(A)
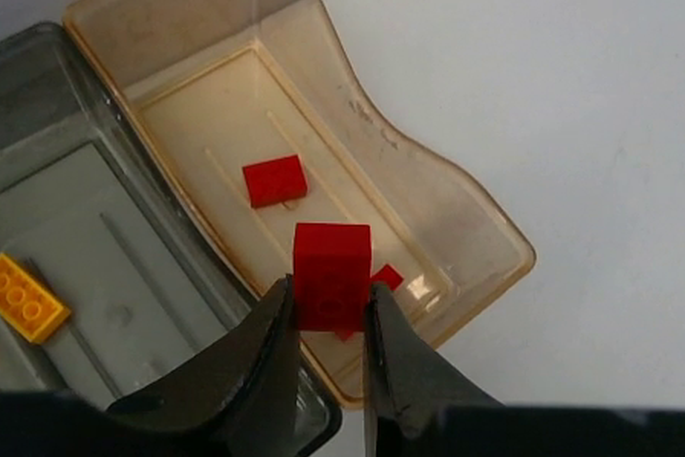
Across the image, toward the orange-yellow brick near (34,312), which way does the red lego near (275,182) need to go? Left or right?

left

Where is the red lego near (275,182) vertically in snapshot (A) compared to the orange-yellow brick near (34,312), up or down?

up

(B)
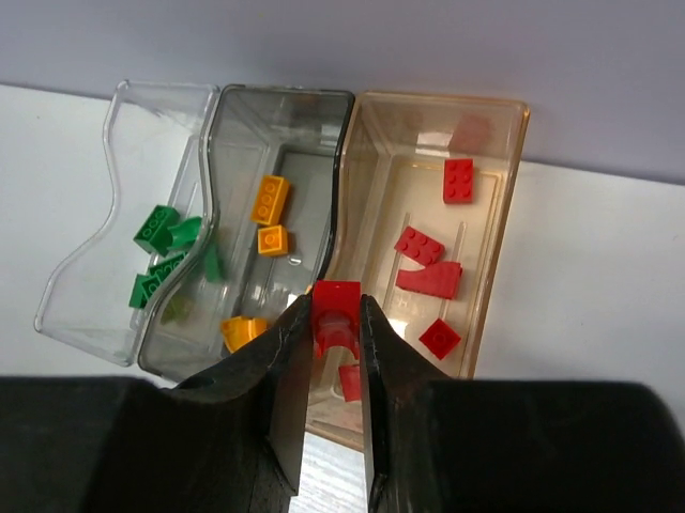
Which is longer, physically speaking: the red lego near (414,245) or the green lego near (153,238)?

green lego

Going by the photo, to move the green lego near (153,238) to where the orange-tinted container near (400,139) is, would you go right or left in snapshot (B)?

right

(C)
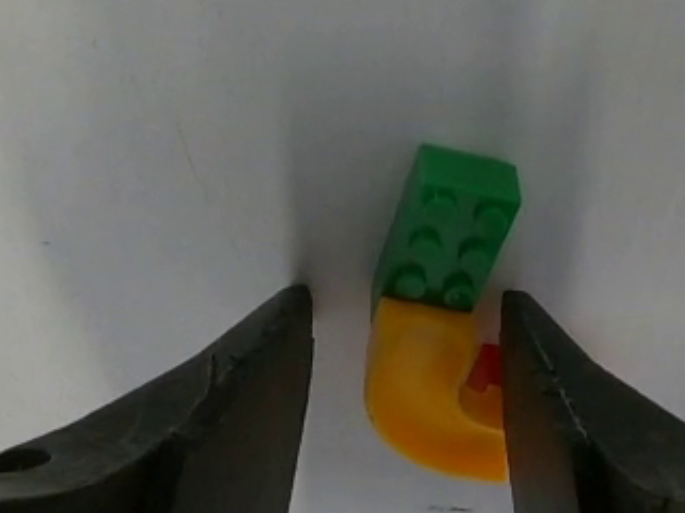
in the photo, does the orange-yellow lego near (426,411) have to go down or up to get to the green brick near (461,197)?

up

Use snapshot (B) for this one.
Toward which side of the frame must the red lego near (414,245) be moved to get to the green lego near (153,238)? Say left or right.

left

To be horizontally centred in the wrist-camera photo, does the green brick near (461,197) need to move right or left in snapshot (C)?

left

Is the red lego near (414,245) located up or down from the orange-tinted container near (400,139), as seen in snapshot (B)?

down

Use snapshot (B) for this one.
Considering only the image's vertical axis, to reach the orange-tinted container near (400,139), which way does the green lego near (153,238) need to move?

up

